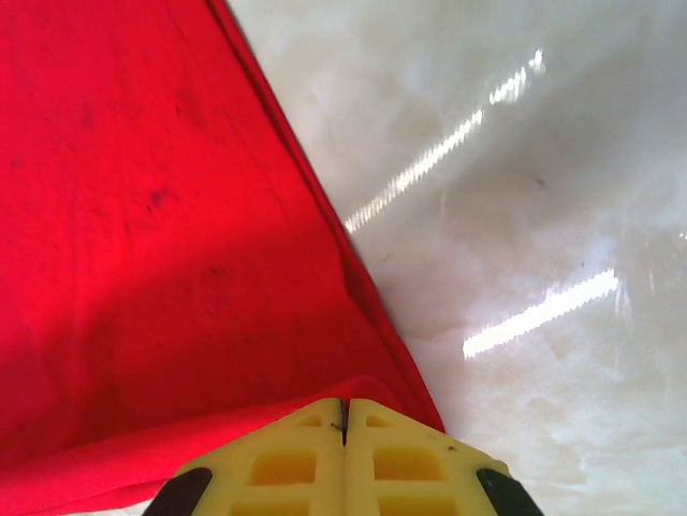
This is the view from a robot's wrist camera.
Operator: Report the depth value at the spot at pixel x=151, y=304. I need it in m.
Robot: 0.180 m.
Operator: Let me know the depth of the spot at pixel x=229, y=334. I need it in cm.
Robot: 16.7 cm.
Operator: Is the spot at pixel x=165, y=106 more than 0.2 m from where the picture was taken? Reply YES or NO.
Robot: NO.
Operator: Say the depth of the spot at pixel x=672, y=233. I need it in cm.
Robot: 9.4 cm.
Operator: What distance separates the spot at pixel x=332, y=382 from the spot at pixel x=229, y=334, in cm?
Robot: 4.6 cm.
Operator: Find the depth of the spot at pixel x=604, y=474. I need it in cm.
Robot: 13.0 cm.
